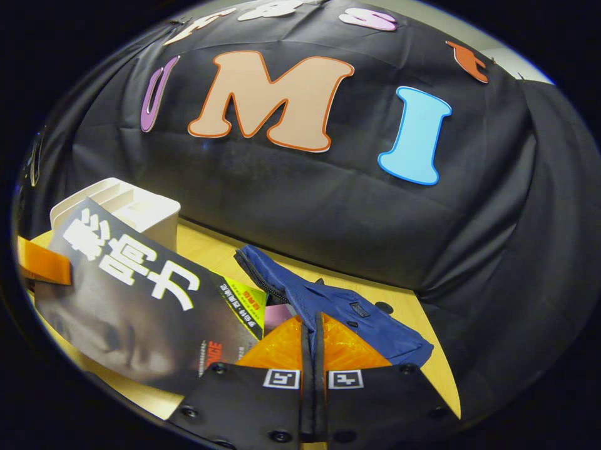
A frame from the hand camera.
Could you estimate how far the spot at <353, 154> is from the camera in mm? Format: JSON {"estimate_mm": 422}
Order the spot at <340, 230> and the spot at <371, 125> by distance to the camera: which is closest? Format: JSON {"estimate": "spot at <371, 125>"}
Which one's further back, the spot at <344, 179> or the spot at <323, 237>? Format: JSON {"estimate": "spot at <323, 237>"}
